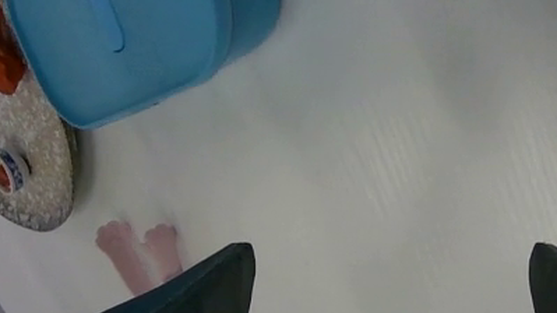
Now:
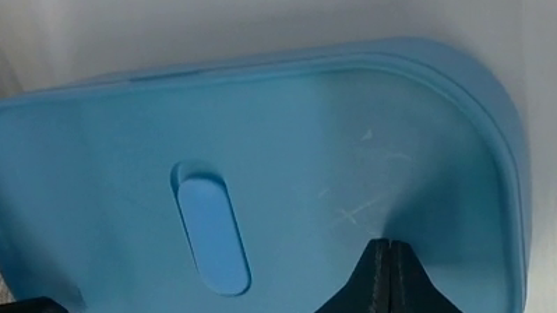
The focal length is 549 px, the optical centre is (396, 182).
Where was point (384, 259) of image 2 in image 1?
on the gripper
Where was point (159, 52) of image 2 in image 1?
out of view
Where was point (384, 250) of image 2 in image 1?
on the gripper
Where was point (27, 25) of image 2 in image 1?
out of view
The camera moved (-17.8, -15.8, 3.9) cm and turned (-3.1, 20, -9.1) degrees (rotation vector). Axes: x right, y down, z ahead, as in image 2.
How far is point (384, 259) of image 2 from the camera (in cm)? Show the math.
Match in image 1: it moves with the camera, so can't triangulate
Estimated depth ≈ 12.7 cm
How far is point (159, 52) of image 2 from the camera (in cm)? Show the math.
Match in image 1: out of view, so can't triangulate
Estimated depth ≈ 20.3 cm
